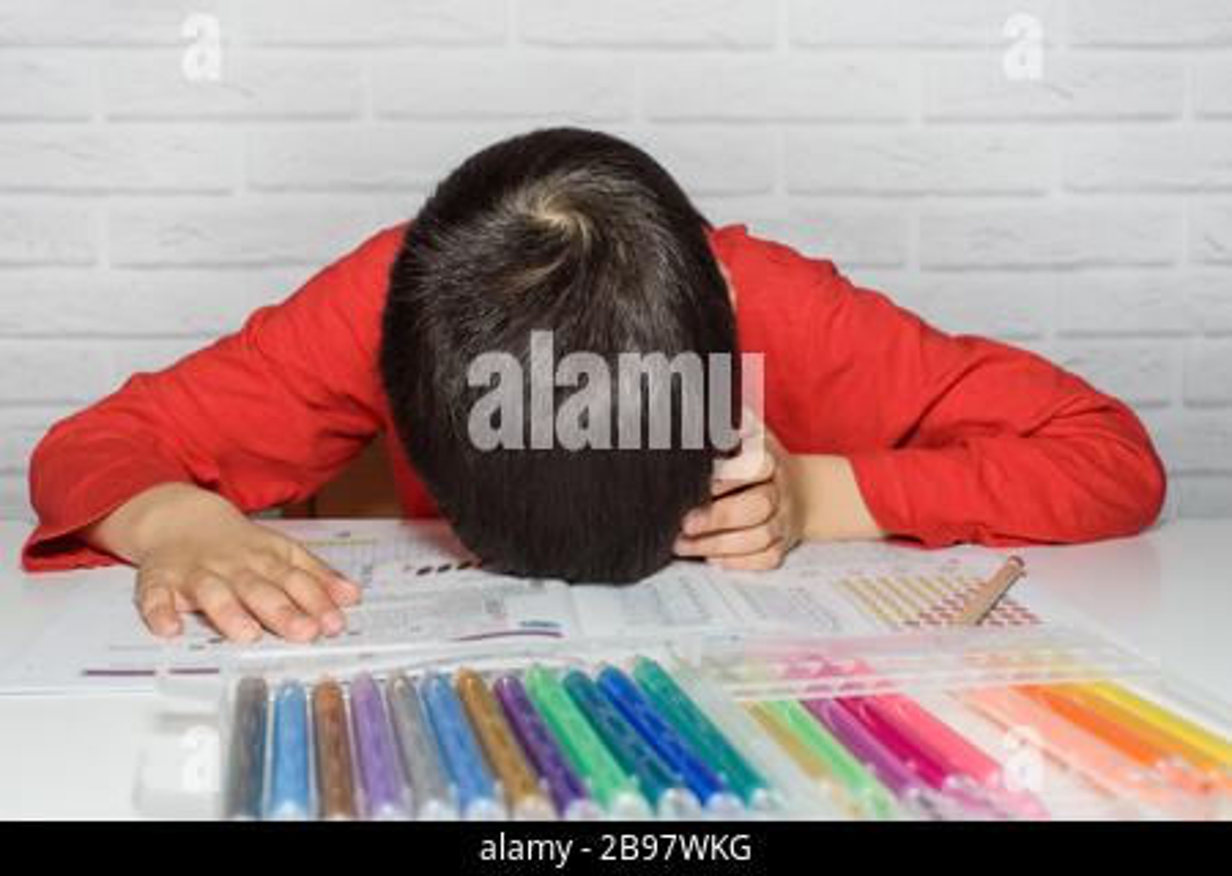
Based on this photo, what's the distance between the colored marker at pixel (1080,751) and the purple marker at pixel (880,759) in inches? Round it.
4 inches

Can you tell how far the blue pen at pixel (461,751) is from the camera in inches? Round it.
45 inches

I need to know if the purple marker at pixel (880,759) is closer than 100 inches to the camera. (Y/N)
Y

distance from camera to the colored marker at pixel (1080,751) in inches? Round it.
46 inches

By how much does the camera's distance to the spot at pixel (880,488) exceed its distance to the spot at pixel (409,751) in inches? Round it.
21 inches

Guess how far the spot at pixel (392,745) is from the lens. [inches] Round it.
46 inches

Estimate depth: the spot at pixel (1107,745). [inches] Round it.
46 inches

Estimate the distance that separates the spot at pixel (1107,745) and the blue pen at pixel (461,751). [inches] Round it.
12 inches

